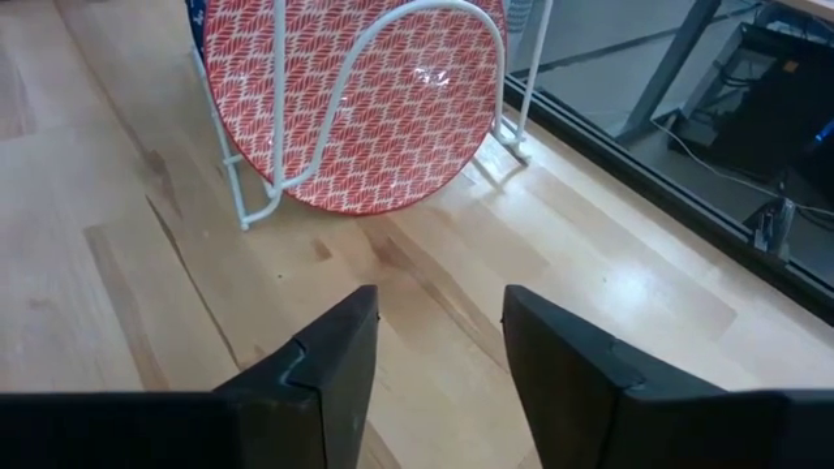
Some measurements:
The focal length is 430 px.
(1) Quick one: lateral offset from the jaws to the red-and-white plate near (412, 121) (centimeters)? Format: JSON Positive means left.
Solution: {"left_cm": 1.4}
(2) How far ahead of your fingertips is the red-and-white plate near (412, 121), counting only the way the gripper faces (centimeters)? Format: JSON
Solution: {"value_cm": 23.9}
